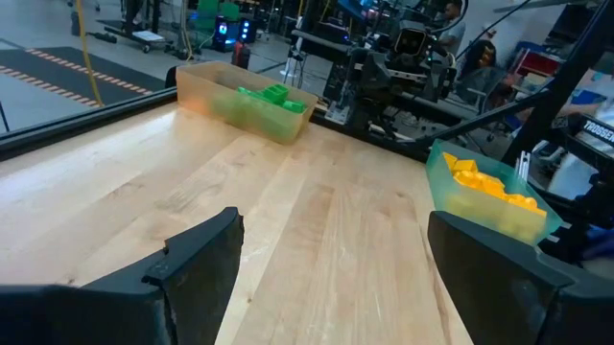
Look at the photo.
Q1. What distance separates the point at (148, 43) from the camera? Tell me briefly.
A1. The point at (148, 43) sits about 3956 mm away.

Q2. Which one's further back, the point at (531, 328) or the point at (411, 179)? Tell me briefly.
A2. The point at (411, 179) is more distant.

Q3. What's nearer the camera in this picture, the point at (481, 166) or the point at (106, 172)? Tell me briefly.
A3. The point at (106, 172) is the nearer one.

Q4. Distance of the point at (347, 130) from the lens? Tell me briefly.
A4. It's roughly 756 mm from the lens.

Q5. Depth reading at the point at (352, 207)? Tell me briefly.
A5. The point at (352, 207) sits about 472 mm away.

Q6. How far apart are the point at (481, 166) and the point at (411, 179) in real space, point to point? Tell me briefly.
A6. It's about 207 mm.

Q7. Judging from the image, how far is the point at (531, 328) from the point at (352, 207)? Tell me briefly.
A7. Roughly 407 mm in a straight line.

